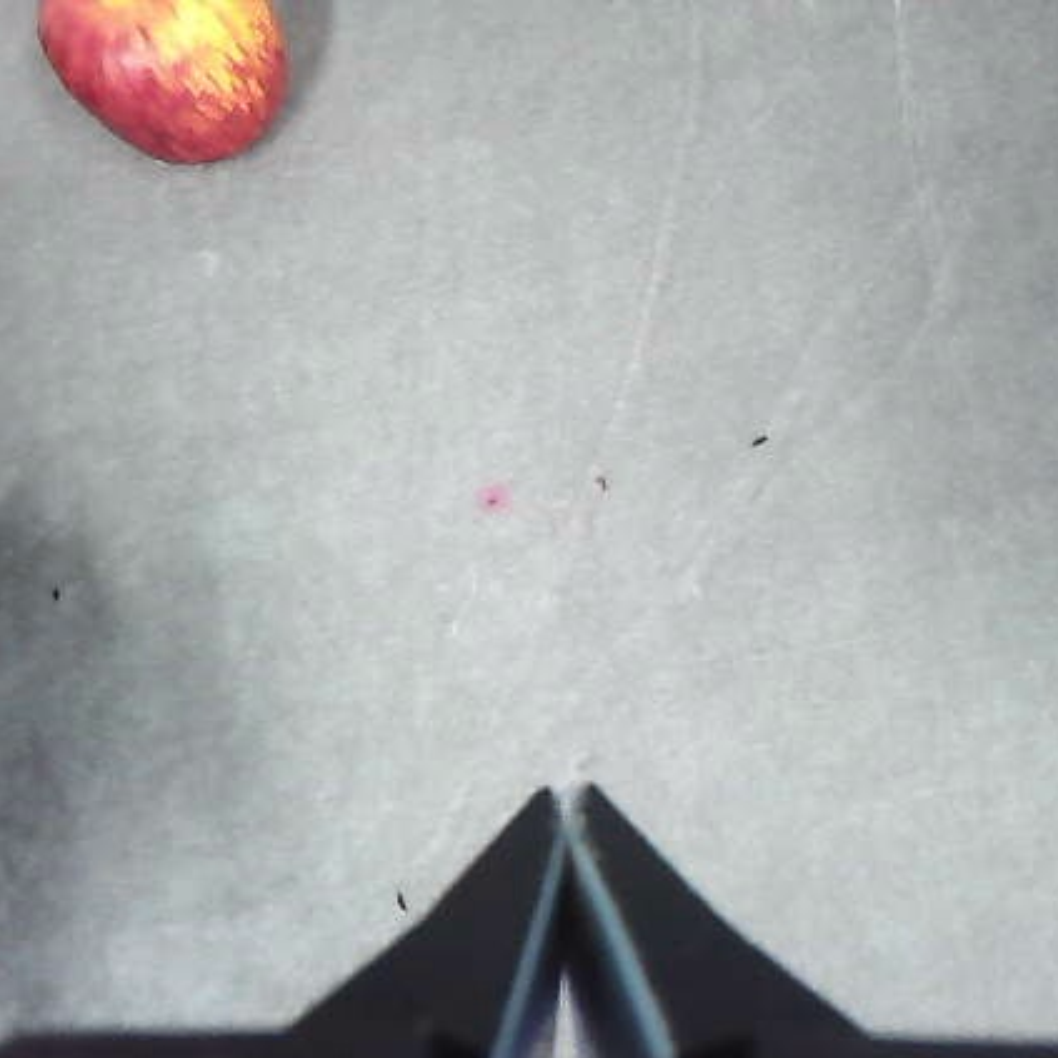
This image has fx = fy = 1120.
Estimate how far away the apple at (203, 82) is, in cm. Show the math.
Actual size ≈ 7.3 cm
Endpoints: (61, 82), (288, 82)
Size in the image = 288 - 61 = 227 px
Distance from the camera = focal length × actual size / size in the image = 1120 × 7.3 / 227 = 36.0 cm
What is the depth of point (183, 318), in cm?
40.3
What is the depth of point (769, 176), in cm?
37.5
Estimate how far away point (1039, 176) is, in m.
0.359
